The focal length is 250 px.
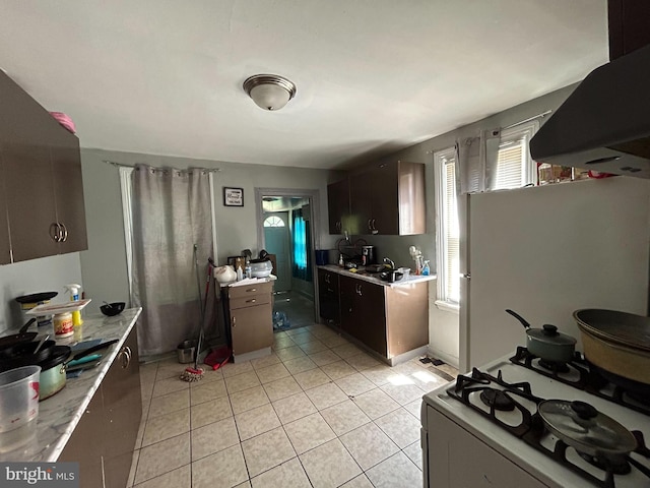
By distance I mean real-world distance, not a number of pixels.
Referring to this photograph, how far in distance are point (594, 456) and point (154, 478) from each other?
6.91 feet

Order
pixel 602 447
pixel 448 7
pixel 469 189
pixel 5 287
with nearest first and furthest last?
pixel 602 447 → pixel 448 7 → pixel 5 287 → pixel 469 189

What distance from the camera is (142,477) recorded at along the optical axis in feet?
4.96

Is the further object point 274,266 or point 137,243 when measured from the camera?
point 274,266

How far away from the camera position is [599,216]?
1030 mm

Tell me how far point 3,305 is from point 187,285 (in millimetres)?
1620

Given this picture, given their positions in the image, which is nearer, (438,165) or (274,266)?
(438,165)

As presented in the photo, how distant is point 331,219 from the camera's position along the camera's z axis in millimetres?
3865

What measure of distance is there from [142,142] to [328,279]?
2652 mm

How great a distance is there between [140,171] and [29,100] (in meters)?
1.84

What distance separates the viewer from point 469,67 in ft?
4.79

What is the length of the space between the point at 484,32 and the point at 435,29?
0.82ft

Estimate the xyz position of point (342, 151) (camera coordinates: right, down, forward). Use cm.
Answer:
(22, -114, 309)

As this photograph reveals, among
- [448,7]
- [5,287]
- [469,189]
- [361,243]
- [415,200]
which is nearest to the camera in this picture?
[448,7]

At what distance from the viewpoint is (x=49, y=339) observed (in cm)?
143

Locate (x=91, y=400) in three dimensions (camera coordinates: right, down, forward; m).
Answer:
(-0.97, 0.65, 1.04)

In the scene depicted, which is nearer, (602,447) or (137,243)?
(602,447)

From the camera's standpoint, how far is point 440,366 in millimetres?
2615

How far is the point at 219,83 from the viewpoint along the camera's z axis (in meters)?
1.51

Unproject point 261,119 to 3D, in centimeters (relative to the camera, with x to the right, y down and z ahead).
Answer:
(-52, -103, 205)

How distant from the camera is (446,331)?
2.65 meters

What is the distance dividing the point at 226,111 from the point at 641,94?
6.81ft

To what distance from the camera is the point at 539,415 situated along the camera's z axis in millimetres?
680
